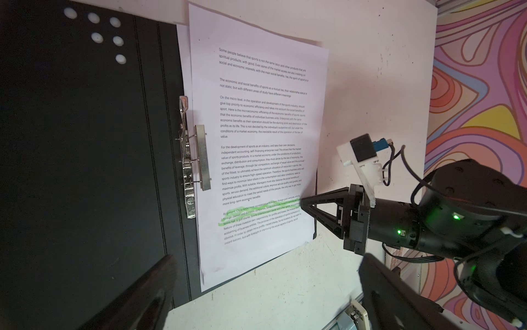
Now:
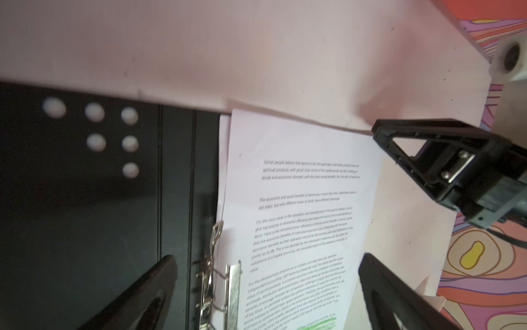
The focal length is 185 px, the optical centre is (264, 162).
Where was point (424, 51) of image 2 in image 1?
out of view
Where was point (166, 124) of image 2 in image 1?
[142, 30]
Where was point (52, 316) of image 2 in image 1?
[88, 146]
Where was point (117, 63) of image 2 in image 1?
out of view
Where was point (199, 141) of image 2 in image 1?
[166, 44]
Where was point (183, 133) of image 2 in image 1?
[154, 37]
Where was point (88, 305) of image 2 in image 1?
[108, 145]
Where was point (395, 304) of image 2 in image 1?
on the gripper
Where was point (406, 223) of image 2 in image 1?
hidden
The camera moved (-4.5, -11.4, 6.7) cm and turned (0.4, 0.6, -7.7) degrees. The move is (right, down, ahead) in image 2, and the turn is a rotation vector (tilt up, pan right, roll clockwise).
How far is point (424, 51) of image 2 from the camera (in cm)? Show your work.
Match in image 1: out of view, so can't triangulate
Depth ≈ 27.2 cm
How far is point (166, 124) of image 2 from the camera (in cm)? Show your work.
Match in image 1: (142, 30)
Lens distortion: small, but non-square pixels can throw off triangulation
Depth ≈ 11.5 cm
